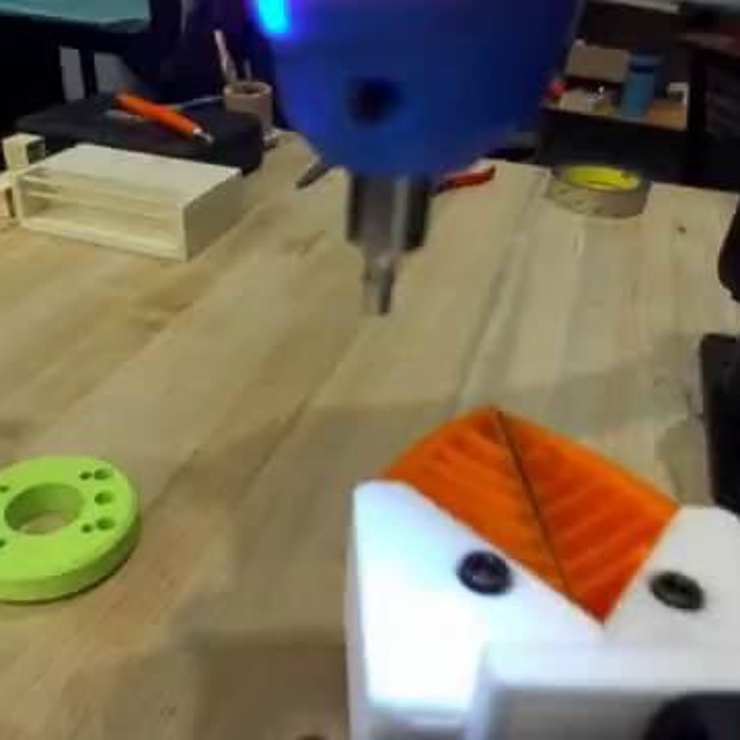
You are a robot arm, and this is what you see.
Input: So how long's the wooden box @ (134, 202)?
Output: 21.1 cm
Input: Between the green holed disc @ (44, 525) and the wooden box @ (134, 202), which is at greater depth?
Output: The wooden box
